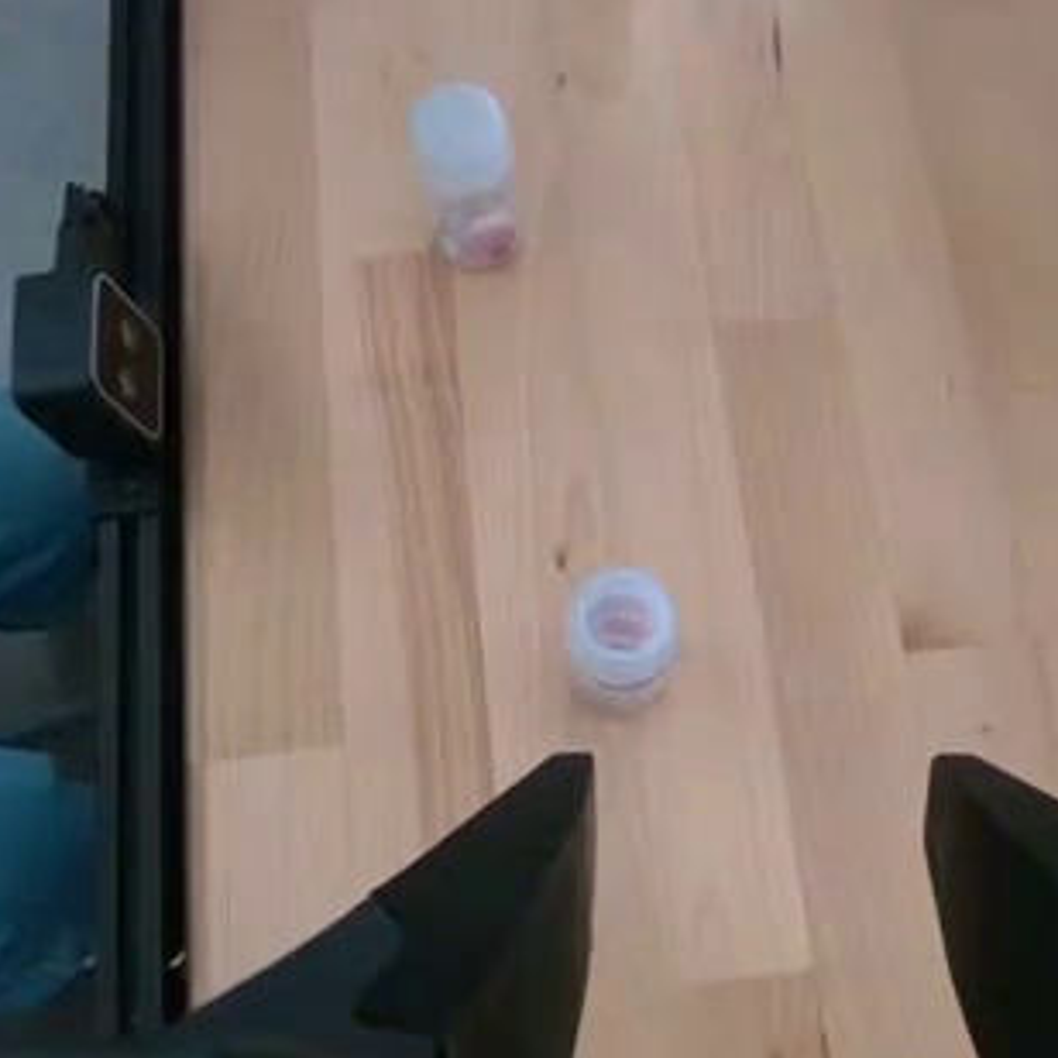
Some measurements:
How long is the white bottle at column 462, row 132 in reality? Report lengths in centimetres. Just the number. 6.4
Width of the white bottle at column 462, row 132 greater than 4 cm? No
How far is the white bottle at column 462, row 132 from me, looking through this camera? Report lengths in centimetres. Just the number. 35.9
